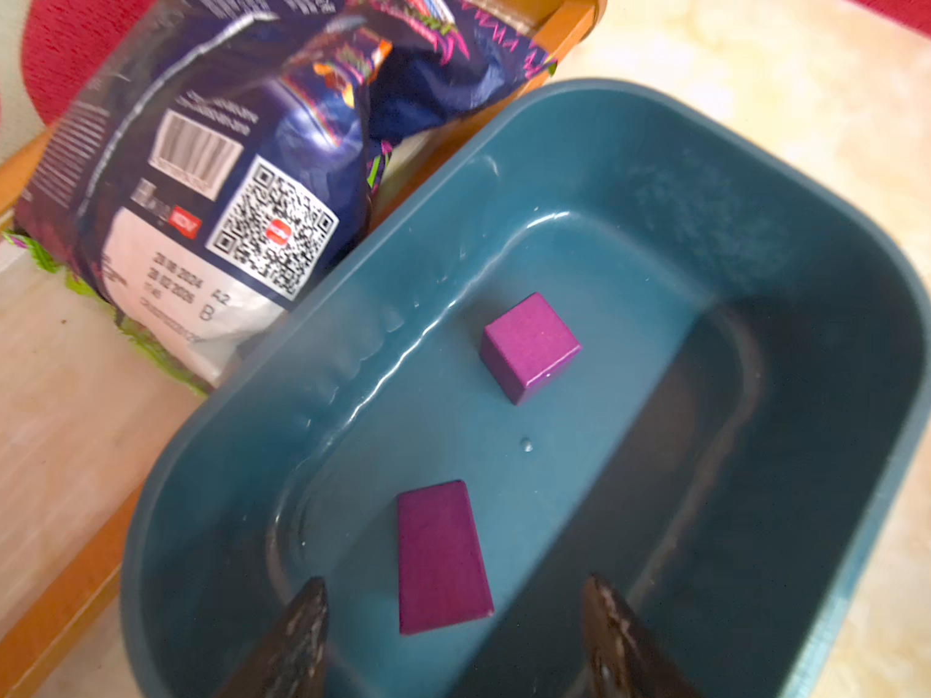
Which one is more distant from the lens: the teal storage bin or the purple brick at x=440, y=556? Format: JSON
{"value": "teal storage bin"}
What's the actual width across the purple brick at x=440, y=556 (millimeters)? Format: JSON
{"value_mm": 29}
